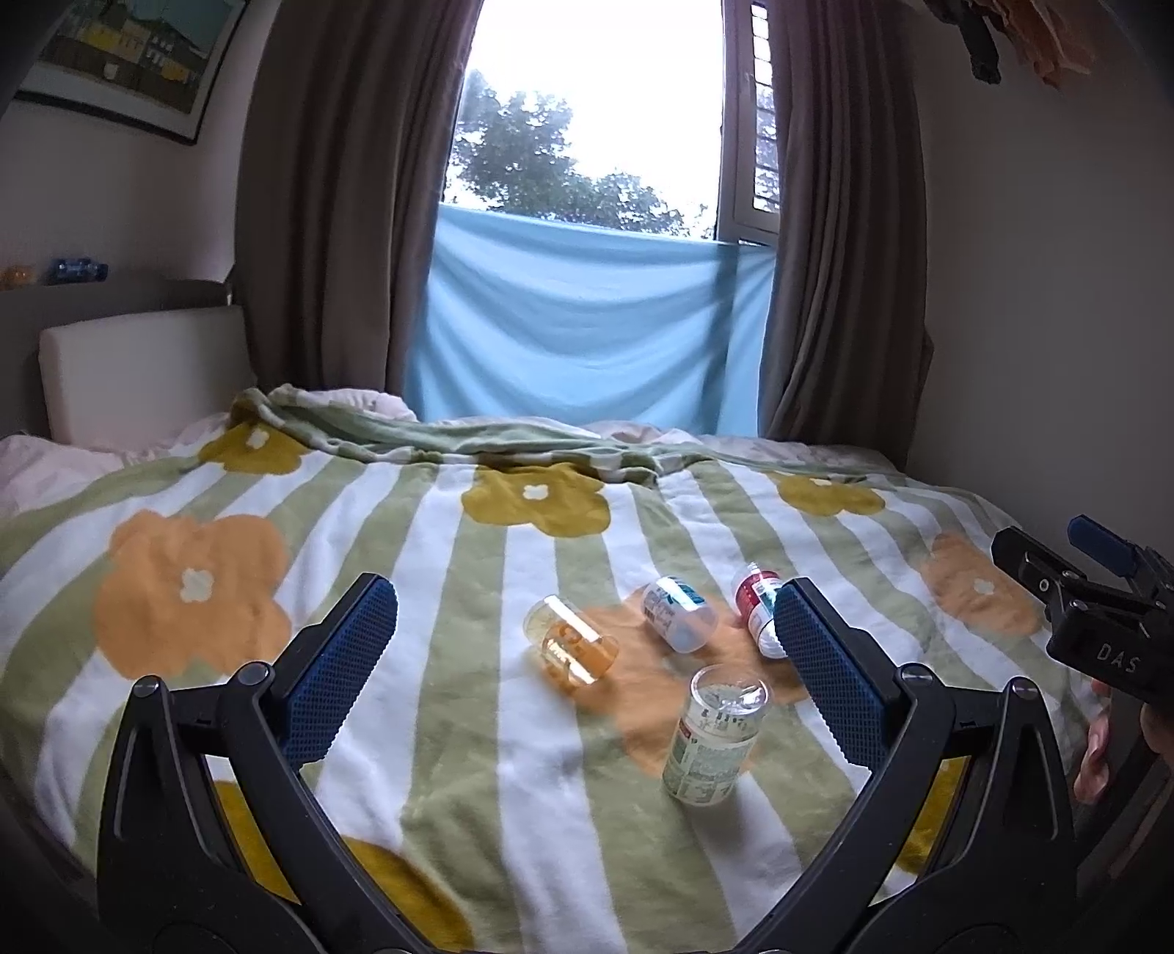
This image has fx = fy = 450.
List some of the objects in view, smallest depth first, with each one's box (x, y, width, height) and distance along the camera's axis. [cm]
clear plastic jar: [663, 663, 107, 143]; 24.2 cm
orange transparent bottle: [523, 595, 96, 96]; 38.2 cm
clear bottle with blue label: [642, 576, 76, 77]; 42.6 cm
red and white bottle: [733, 563, 54, 97]; 46.0 cm
brown curtain: [233, 0, 248, 393]; 78.6 cm
white pillow: [278, 385, 140, 37]; 87.5 cm
brown curtain: [760, 0, 170, 465]; 117.7 cm
blue cloth: [404, 205, 371, 231]; 126.7 cm

